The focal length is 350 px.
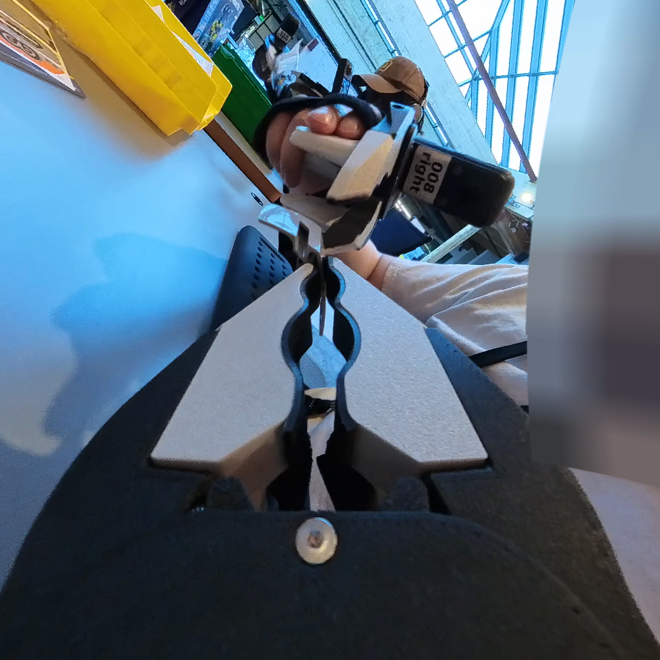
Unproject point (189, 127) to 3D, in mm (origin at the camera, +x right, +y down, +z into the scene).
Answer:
(-198, -287, 469)

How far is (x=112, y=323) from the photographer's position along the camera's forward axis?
0.21 metres

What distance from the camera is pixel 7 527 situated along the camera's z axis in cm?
12.9

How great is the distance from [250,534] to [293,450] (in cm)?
2.4

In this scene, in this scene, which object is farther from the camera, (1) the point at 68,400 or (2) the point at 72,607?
(1) the point at 68,400

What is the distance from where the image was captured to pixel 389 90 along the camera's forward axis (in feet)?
3.98

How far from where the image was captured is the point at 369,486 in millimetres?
257

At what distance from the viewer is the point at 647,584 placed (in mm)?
214

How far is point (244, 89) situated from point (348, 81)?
3.098 feet

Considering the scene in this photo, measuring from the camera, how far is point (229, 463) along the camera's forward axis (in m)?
0.07

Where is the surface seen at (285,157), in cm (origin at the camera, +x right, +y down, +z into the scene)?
(-3.0, -11.9, 23.1)

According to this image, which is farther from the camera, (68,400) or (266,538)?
(68,400)

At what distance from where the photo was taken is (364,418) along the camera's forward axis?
74mm

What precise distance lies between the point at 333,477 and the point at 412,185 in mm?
236

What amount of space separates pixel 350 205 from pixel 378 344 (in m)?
0.15

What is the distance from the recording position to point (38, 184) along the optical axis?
0.23 meters

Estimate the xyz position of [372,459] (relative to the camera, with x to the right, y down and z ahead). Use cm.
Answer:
(0.8, 2.5, 7.2)

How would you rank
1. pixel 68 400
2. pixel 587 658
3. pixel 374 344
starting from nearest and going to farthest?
pixel 587 658
pixel 374 344
pixel 68 400

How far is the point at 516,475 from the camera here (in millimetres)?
65

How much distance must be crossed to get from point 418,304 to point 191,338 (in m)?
0.31

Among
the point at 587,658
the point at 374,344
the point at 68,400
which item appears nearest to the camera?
the point at 587,658

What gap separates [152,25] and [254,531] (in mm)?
566
